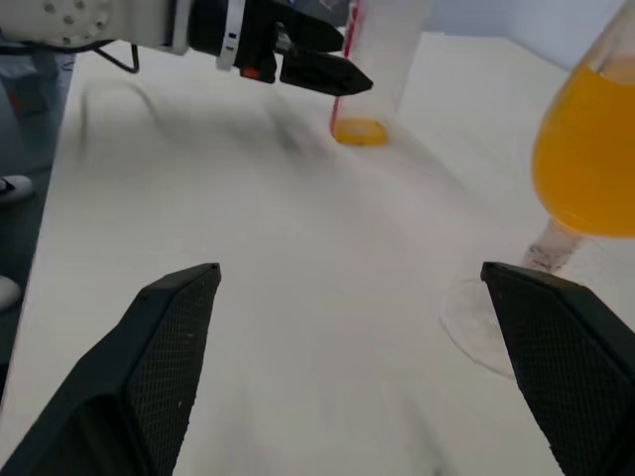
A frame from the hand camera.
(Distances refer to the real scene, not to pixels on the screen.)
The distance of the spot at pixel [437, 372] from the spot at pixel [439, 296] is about 5.4 cm.
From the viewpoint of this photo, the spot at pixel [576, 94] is 15.1 cm away.
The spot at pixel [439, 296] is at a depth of 24.2 cm.
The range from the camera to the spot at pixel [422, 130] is 40.9 cm.
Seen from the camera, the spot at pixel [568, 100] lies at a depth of 15.5 cm.
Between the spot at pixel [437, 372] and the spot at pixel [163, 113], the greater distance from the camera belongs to the spot at pixel [163, 113].
